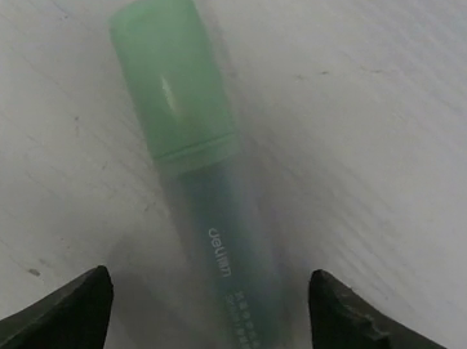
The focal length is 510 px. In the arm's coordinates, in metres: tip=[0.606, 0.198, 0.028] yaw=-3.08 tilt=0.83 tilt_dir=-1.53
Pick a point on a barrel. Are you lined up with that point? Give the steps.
Barrel: at (236, 282)
Where the gripper would land if it went straight down: (208, 281)
Error right in the image ≈ 0.008 m
Error up in the image ≈ 0.001 m
Image right, in the arm's axes = (cos(yaw), sin(yaw)) = (cos(-3.08), sin(-3.08)) = (-0.998, -0.062)
Image up, in the arm's axes = (-sin(yaw), cos(yaw)) = (0.062, -0.998)
Move = error right · image right + error up · image up = 0.008 · (-0.998, -0.062) + 0.001 · (0.062, -0.998) = (-0.008, -0.001) m
New position = tip + move = (0.606, 0.198) + (-0.008, -0.001) = (0.598, 0.197) m
Distance to move = √((-0.008)² + (-0.001)²) = 0.008 m
Lined up (within 0.02 m)? 0.008 < 0.02, so yes
